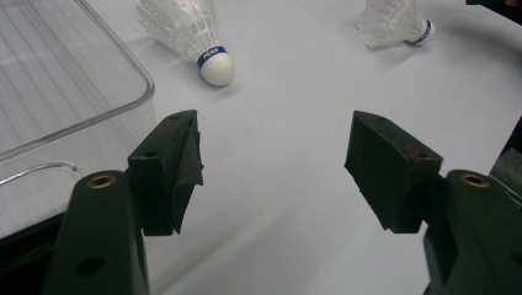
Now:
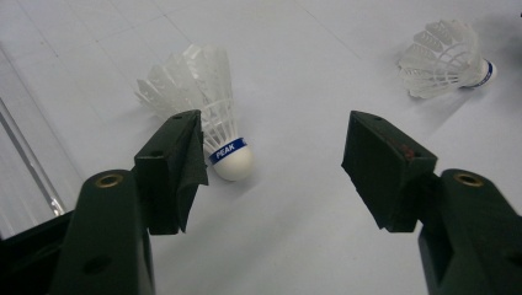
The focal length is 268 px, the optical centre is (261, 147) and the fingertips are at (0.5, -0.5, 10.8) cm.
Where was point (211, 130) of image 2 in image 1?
[197, 37]
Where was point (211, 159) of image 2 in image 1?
[199, 61]
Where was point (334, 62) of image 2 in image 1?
[302, 23]
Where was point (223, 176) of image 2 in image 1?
[208, 80]
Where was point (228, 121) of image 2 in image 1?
[211, 32]
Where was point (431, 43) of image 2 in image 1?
[380, 8]
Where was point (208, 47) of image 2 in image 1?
out of view
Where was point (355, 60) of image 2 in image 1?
[320, 23]
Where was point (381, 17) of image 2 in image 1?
out of view
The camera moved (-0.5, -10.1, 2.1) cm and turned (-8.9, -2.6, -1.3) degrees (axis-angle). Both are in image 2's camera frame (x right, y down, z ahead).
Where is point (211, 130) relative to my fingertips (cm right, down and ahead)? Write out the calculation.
Same point in image 1: (197, 37)
Lens distortion: small
Without the rotation = (197, 37) rotated by (8.9, 2.6, 1.3) degrees = (208, -15)
Disparity in y = -15 - 130 = -145 px
Pixels from centre = -15 - 147 = -162 px
Depth = (focal length * move down - pixels from centre * move ahead) / disparity = (268 * (-10.1) - (-162) * 2.1) / (-145) = (-2706.8 - (-340.2)) / (-145) = -2366.6 / (-145) = 16.3 cm
Right of the camera = (x - centre x) * depth / focal length = (211 - 261) * 16.3 / 268 = -3.0 cm
Down from the camera = (y - centre y) * depth / focal length = (130 - 147) * 16.3 / 268 = -1.0 cm
From the fingertips = (right, down, depth) - fingertips = (-3.0, -1.0, 16.3) - (0.5, -0.5, 10.8) = (-3.5, -0.5, 5.5) cm
Between the fingers? no
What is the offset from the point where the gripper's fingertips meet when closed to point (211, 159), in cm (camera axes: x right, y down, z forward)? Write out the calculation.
Same point in image 1: (199, 61)
Lens distortion: small
Without the rotation = (199, 61) rotated by (8.9, 2.6, 1.3) degrees = (211, 12)
Disparity in y = 12 - 159 = -147 px
Pixels from centre = 12 - 147 = -135 px
Depth = (focal length * move down - pixels from centre * move ahead) / disparity = (268 * (-10.1) - (-135) * 2.1) / (-147) = (-2706.8 - (-283.5)) / (-147) = -2423.3 / (-147) = 16.5 cm
Right of the camera = (x - centre x) * depth / focal length = (211 - 261) * 16.5 / 268 = -3.1 cm
Down from the camera = (y - centre y) * depth / focal length = (159 - 147) * 16.5 / 268 = 0.7 cm
From the fingertips = (right, down, depth) - fingertips = (-3.1, 0.7, 16.5) - (0.5, -0.5, 10.8) = (-3.6, 1.2, 5.7) cm
Between the fingers? no
